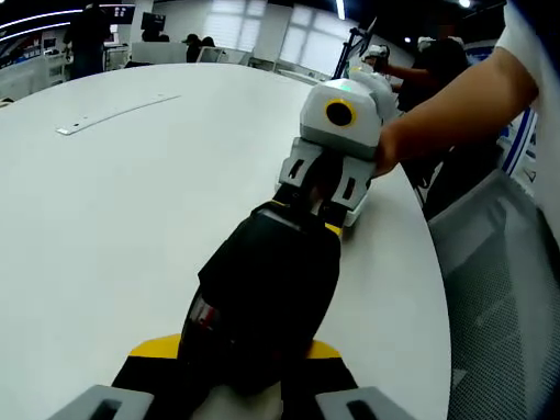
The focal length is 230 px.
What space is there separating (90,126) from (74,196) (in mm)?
199

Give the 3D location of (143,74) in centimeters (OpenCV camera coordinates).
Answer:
(-48.4, -53.7, 65.1)

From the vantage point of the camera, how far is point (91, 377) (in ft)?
0.218

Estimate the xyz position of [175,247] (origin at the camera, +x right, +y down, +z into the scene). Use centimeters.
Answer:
(-7.7, 2.7, 15.7)

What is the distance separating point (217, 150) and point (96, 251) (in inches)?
8.04

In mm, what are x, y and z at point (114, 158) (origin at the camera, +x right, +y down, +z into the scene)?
(-188, -66, 215)

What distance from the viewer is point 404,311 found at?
0.182 m

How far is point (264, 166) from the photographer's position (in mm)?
295

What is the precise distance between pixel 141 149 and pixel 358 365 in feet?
1.040

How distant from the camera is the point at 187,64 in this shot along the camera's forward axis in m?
1.059

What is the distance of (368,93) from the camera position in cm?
17.7

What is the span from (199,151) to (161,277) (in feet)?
0.614

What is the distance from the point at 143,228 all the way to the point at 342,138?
18.9 centimetres

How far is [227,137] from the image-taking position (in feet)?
1.096

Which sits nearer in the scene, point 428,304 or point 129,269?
point 129,269

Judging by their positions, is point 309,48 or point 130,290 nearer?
point 130,290

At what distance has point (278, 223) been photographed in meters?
0.081

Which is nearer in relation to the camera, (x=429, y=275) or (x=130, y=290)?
(x=130, y=290)

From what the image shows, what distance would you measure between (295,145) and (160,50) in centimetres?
190.3

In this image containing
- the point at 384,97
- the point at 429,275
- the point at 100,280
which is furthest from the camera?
the point at 429,275

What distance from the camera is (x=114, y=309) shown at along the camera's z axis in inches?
4.08

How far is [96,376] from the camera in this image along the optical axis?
6.9cm

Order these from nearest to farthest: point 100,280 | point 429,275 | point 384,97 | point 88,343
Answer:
point 88,343 → point 100,280 → point 384,97 → point 429,275
